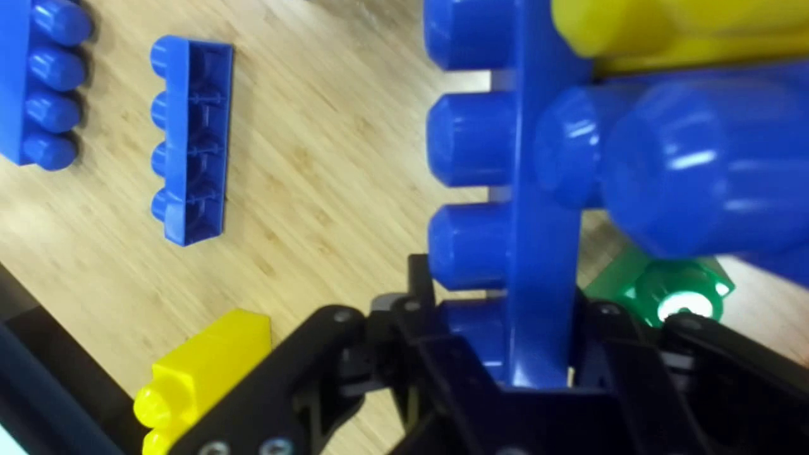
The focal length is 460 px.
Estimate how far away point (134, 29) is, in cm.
29.6
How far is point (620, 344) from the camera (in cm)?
10.2
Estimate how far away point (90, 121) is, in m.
0.337
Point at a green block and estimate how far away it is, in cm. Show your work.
Pixel: (661, 288)
Endpoints: (595, 278), (723, 298)
Span in the image = √((723 - 595)² + (298 - 278)²) = 130 px
Real span ≈ 5.4 cm
Depth = focal length · real span / span in the image = 460 · 5.4 / 130 = 19.1 cm
